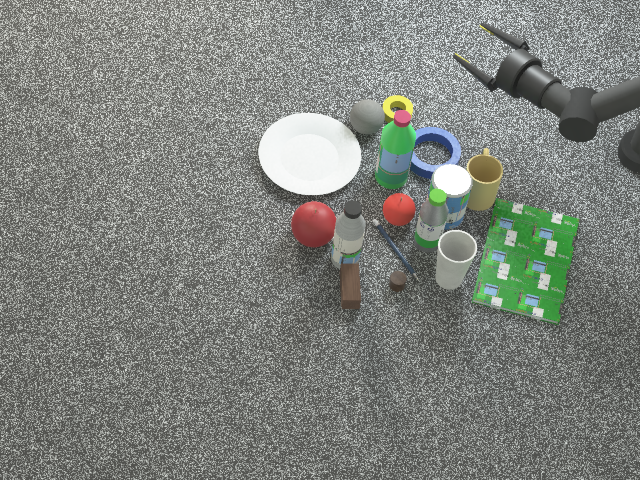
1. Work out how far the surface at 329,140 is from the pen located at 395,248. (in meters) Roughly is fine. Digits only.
0.3
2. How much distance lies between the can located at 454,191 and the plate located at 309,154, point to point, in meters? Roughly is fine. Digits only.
0.3
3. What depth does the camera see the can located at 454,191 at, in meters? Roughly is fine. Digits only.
2.5
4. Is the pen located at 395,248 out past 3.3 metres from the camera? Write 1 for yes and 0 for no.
0
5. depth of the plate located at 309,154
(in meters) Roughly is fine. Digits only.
2.6
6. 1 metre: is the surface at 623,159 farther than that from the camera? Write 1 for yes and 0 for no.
1
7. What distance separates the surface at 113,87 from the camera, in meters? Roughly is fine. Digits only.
2.7
